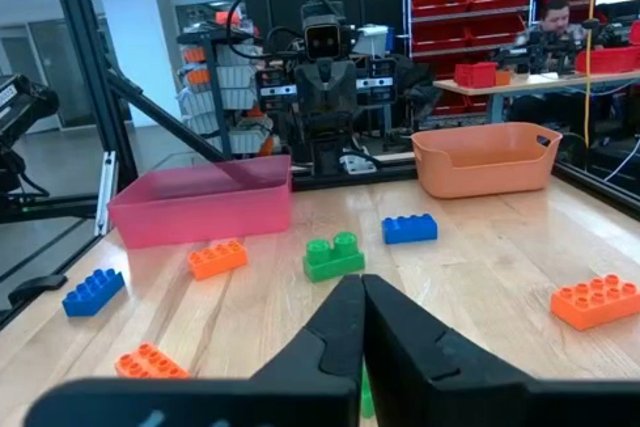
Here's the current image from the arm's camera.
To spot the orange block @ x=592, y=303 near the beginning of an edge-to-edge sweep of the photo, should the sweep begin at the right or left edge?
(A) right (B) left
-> A
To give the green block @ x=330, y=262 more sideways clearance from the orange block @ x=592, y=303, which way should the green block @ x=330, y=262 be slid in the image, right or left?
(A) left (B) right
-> A
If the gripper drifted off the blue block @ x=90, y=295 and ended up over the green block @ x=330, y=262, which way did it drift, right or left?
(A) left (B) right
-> B
